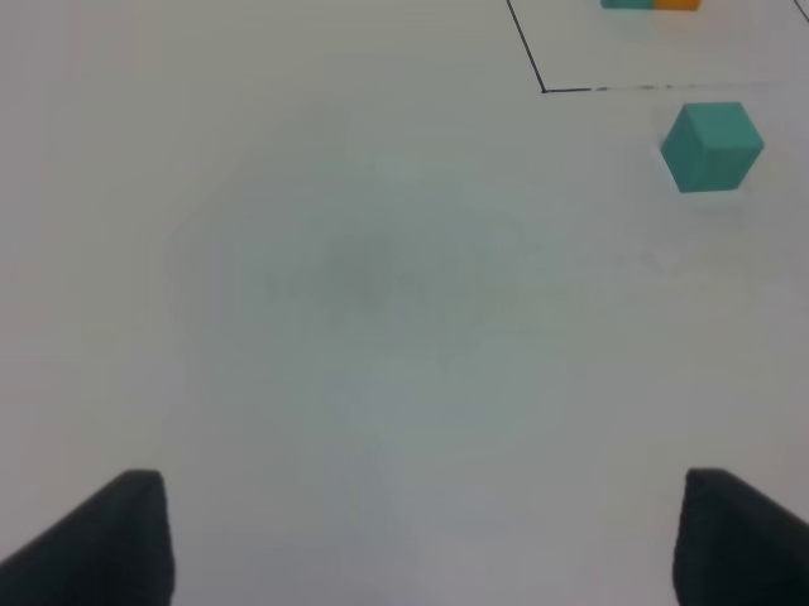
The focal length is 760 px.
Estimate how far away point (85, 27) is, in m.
0.525
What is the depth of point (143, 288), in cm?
40.8
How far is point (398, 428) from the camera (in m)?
0.376
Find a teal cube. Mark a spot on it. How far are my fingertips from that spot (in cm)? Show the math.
Where the fingertips would meet: pixel (432, 494), depth ≈ 12.4 cm
Teal cube: pixel (712, 145), depth ≈ 46.8 cm
Forward = object depth - fingertip depth = 46.8 - 12.4 = 34.4 cm
Right of the fingertips ≈ 17.9 cm
Down from the fingertips ≈ -12.8 cm
Straight-line distance = √(forward² + right² + down²) = √(34.4² + 17.9² + (-12.8)²) = 40.8 cm
